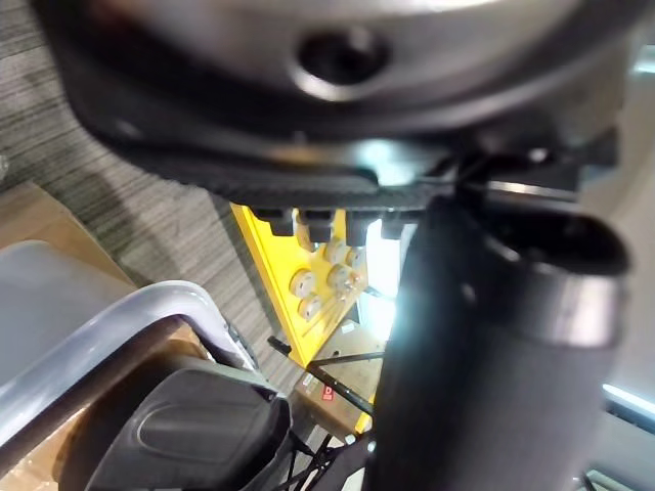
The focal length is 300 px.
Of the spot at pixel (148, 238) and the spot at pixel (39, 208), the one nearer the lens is the spot at pixel (39, 208).
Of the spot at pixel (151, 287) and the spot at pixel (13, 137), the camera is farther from the spot at pixel (13, 137).
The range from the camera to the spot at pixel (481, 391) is 4.8 centimetres.
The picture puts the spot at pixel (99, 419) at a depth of 24.6 centimetres.
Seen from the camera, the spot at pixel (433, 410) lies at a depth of 5.4 centimetres.
